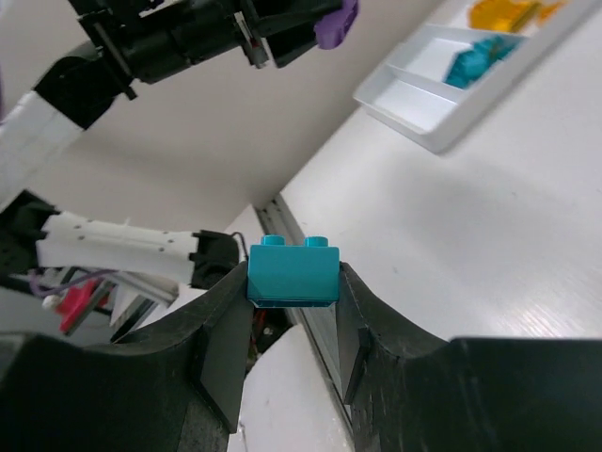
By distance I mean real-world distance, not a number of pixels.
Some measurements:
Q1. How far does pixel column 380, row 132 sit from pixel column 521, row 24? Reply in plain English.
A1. ~25.6 centimeters

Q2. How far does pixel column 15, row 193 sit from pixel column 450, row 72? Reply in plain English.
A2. ~59.9 centimeters

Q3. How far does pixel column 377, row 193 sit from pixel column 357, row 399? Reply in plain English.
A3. ~50.8 centimeters

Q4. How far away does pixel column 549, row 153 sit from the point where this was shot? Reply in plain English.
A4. Roughly 40.1 centimeters.

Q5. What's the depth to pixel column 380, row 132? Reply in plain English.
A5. Looks like 65.8 centimeters.

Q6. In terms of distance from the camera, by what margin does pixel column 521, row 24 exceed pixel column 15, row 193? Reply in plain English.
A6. Approximately 11.9 centimeters.

